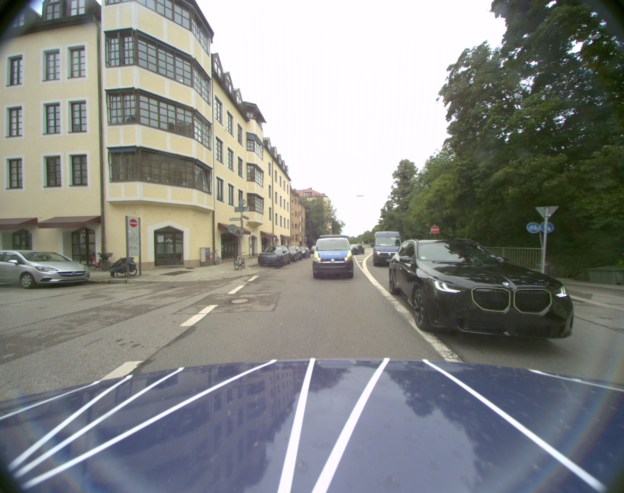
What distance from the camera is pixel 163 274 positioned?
1212 cm

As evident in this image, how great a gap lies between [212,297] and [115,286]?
5.78 meters

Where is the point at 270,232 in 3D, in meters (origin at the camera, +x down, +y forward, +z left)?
(-2.25, 30.76, 6.05)

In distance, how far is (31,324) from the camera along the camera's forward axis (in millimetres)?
4860

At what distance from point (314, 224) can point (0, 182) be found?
53141mm

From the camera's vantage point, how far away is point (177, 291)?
836 centimetres

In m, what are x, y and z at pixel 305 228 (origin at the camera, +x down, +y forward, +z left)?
(-6.01, 64.97, 2.21)

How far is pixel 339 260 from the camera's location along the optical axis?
32.1 feet

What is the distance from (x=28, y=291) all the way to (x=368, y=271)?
49.5ft

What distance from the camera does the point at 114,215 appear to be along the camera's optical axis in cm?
1272

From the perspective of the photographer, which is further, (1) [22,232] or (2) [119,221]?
(1) [22,232]

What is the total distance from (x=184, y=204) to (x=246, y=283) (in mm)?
7622

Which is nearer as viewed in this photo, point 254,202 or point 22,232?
point 22,232

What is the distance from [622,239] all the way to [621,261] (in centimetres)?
142

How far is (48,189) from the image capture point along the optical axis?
13.2 metres

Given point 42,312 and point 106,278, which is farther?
point 106,278

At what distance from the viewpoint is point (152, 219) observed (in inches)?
507

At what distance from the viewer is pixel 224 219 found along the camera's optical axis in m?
18.2

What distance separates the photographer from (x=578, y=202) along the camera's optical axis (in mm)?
10811

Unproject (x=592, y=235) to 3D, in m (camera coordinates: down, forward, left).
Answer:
(-0.77, 12.30, -15.67)

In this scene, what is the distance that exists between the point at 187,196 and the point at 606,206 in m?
21.0

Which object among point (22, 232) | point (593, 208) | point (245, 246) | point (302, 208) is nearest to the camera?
point (593, 208)

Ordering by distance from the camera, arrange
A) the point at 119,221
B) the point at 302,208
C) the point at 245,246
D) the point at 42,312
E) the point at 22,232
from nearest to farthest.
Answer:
the point at 42,312 → the point at 119,221 → the point at 22,232 → the point at 245,246 → the point at 302,208
